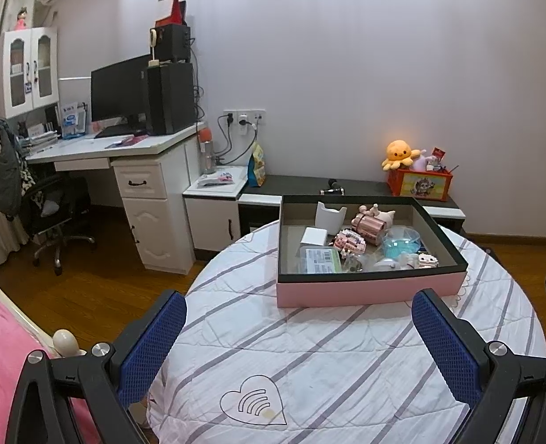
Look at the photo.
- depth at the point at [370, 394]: 24 centimeters
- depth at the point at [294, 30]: 120 centimeters
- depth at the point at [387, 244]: 44 centimeters
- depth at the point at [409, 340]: 29 centimeters
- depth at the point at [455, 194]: 146 centimeters
